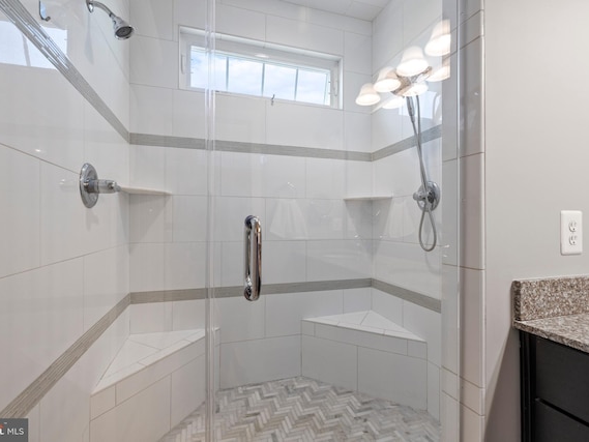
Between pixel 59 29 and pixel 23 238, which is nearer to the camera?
pixel 23 238

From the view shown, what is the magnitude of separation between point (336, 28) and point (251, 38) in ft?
1.87

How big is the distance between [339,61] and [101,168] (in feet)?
4.78

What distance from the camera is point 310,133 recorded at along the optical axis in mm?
1770

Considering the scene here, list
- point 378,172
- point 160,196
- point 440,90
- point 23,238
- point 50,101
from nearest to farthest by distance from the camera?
point 23,238 → point 50,101 → point 440,90 → point 160,196 → point 378,172

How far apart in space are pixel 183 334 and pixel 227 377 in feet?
1.01

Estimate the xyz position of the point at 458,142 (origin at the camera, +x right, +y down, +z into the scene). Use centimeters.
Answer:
(52, -25, 95)

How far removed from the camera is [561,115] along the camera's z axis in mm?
963

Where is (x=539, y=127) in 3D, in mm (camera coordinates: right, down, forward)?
(769, -293, 938)

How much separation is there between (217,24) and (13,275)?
1493mm

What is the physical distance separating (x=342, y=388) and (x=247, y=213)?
1.07 metres

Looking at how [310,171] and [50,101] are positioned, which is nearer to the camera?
[50,101]

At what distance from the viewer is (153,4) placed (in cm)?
151

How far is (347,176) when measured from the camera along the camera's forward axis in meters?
1.82

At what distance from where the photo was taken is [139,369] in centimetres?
126

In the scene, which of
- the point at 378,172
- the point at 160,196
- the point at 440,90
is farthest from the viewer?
the point at 378,172

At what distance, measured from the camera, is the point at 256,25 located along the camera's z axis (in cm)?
164

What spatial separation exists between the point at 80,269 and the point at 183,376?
716mm

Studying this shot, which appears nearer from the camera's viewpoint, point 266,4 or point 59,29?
point 59,29

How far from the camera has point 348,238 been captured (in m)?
1.81

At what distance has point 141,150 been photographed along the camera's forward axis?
1.54 m

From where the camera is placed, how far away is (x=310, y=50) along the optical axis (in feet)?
5.79

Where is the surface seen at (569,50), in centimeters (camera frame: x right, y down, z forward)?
(89, -56, 97)
